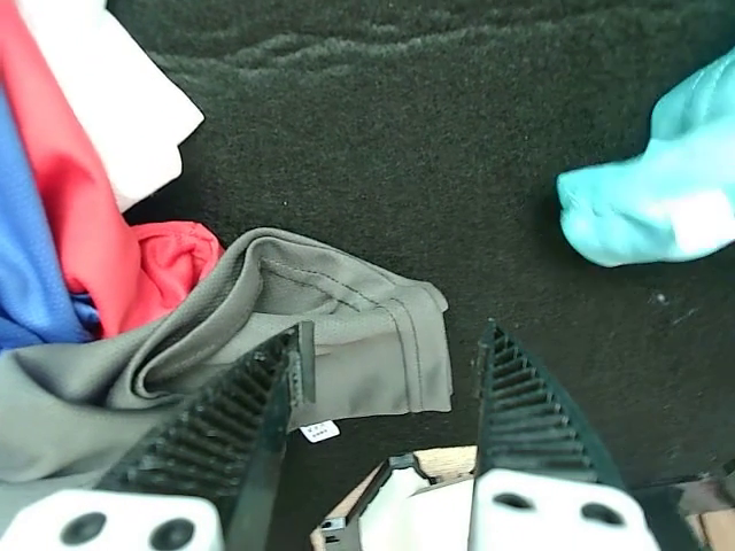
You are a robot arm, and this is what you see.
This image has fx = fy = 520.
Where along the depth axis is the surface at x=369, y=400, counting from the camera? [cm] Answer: 21.3
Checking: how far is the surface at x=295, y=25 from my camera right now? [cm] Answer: 16.4
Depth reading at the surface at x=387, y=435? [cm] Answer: 24.8
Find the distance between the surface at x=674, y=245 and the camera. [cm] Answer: 16.2
